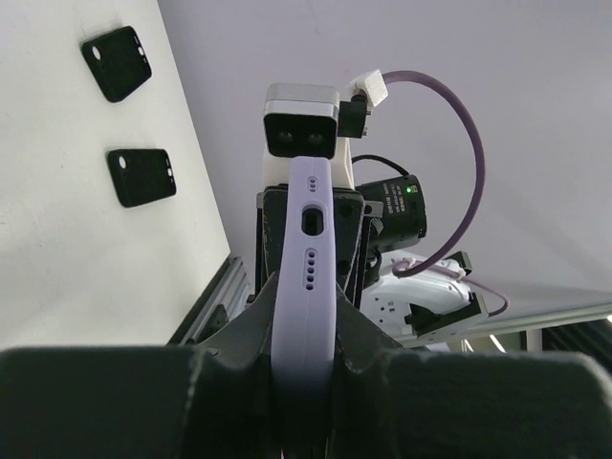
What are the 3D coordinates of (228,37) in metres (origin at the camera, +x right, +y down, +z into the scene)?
(-0.157, -0.390, 0.735)

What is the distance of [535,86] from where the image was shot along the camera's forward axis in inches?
28.78

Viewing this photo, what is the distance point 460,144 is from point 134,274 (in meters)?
0.665

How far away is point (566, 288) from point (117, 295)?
0.949 meters

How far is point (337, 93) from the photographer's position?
0.677 ft

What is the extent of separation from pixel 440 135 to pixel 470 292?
16.40 inches

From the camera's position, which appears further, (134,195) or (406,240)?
(134,195)

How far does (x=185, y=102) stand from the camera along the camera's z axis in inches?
29.28

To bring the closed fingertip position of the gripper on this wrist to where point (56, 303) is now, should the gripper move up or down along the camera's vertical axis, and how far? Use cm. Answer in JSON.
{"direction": "down", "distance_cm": 4.6}

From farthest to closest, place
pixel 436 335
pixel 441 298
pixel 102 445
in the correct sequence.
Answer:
pixel 436 335 → pixel 441 298 → pixel 102 445

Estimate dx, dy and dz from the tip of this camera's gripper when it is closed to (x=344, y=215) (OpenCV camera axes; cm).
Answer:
(2.2, -2.8, 6.2)

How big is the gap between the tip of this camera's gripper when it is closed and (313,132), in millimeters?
99

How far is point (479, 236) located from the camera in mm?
849

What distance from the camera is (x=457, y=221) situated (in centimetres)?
83.9

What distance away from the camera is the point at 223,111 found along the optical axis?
785 mm

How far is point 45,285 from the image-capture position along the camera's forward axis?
332mm

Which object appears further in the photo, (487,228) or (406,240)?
(487,228)

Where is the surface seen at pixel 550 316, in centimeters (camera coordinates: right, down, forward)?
(58.5, 19.7, 89.7)

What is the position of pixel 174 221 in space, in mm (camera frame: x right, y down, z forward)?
(-215, -22, 603)

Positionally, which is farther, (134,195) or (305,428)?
(134,195)

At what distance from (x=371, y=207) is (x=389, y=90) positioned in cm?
59.8

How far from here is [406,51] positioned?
72.6 cm

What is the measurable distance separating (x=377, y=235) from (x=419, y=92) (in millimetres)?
563

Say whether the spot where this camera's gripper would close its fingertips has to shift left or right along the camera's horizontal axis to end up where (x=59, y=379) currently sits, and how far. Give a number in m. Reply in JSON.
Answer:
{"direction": "left", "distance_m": 0.020}

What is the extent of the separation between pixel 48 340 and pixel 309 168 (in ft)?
1.080

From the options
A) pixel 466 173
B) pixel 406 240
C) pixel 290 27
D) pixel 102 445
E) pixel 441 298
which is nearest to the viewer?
pixel 102 445

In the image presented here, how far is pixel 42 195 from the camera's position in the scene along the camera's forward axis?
13.70 inches
